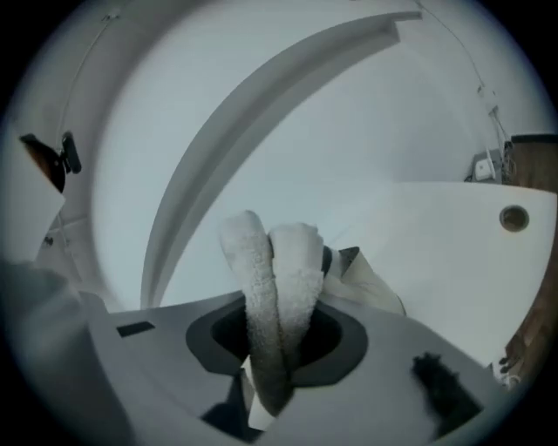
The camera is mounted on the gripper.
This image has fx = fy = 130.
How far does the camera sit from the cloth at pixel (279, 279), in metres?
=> 0.073 metres, roughly.
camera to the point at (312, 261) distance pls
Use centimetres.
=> The camera is 7.6 centimetres from the point at (312, 261).
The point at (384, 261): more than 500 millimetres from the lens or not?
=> no
